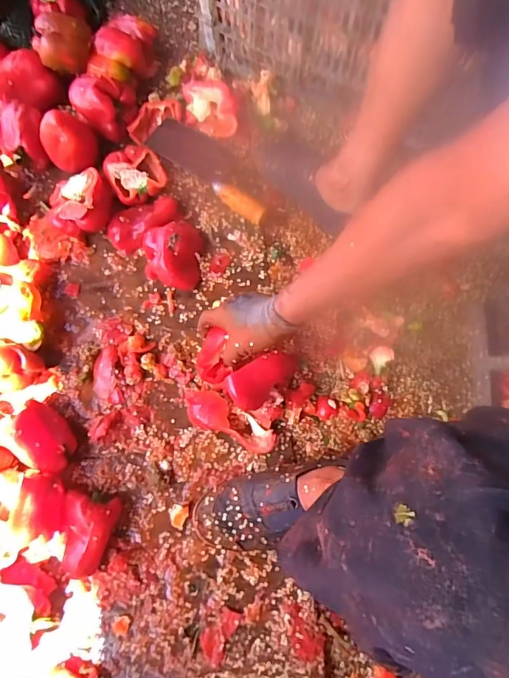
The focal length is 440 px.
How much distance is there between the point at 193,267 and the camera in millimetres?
655

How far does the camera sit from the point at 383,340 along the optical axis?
650 mm

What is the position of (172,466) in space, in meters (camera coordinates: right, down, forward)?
(-0.112, 0.174, 0.594)

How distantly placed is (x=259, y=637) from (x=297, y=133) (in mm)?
747

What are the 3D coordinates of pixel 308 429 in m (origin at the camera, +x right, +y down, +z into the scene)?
(0.076, 0.127, 0.613)

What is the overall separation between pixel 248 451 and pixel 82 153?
0.514 metres

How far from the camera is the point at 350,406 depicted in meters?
0.614

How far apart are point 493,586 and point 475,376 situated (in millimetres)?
529

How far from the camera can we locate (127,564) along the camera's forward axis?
557 millimetres

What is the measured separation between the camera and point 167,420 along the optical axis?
2.015 feet

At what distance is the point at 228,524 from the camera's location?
0.535m

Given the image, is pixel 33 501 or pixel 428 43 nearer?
pixel 428 43

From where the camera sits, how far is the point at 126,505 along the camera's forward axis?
1.922ft

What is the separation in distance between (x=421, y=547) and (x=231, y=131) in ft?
2.307

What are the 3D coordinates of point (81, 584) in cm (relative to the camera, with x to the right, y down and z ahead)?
(-22.1, 31.4, 55.8)

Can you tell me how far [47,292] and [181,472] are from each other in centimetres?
34.0

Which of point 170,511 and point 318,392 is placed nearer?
point 170,511

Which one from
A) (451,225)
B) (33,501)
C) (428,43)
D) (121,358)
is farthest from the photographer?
(121,358)

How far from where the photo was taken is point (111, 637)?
541 mm

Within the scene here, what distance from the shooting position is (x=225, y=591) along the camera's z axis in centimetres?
55.7

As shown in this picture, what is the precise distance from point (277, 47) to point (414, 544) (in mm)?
746

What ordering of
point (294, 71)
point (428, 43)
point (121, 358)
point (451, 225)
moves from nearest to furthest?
point (451, 225)
point (428, 43)
point (121, 358)
point (294, 71)

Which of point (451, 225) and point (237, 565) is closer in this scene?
point (451, 225)
